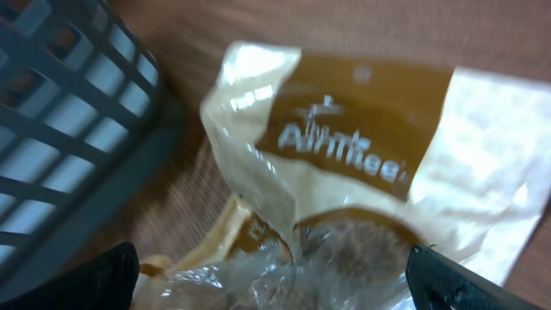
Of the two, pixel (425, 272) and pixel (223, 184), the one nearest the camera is pixel (425, 272).
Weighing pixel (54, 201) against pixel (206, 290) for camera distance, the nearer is pixel (206, 290).
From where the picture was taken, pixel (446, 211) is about 10.9 cm away.
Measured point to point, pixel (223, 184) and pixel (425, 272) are 12.9 cm apart.
